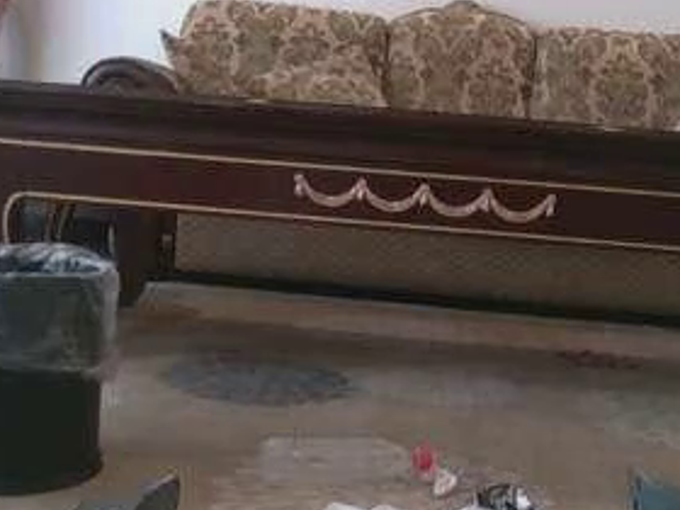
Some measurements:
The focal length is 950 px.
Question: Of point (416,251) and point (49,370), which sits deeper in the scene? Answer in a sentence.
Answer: It would be point (416,251).

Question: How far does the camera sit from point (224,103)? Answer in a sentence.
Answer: I'd say 164cm.

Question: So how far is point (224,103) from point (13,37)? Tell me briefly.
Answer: roughly 251cm

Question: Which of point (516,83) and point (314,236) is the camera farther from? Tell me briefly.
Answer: Point (516,83), I'd say.

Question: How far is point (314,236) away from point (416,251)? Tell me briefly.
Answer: Best guess: 30cm.

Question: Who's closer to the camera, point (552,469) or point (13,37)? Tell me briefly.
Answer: Looks like point (552,469).

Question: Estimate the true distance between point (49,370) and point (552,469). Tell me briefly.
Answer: approx 71cm

